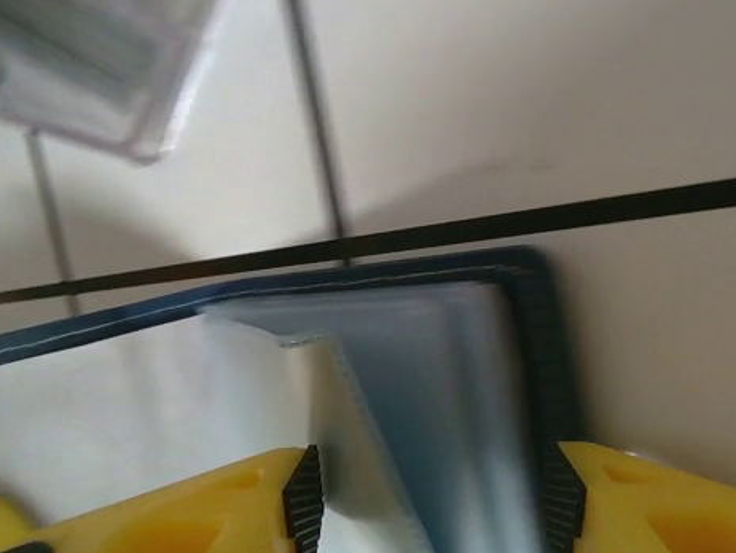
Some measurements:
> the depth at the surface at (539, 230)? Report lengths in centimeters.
10.0 cm
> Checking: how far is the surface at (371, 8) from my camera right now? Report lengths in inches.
4.3 in
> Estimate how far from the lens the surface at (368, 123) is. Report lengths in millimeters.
114 mm
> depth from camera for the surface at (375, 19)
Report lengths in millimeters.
108 mm
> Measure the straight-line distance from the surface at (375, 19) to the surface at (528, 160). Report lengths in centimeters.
3.7 cm
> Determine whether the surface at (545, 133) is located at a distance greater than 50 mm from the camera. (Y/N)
Y
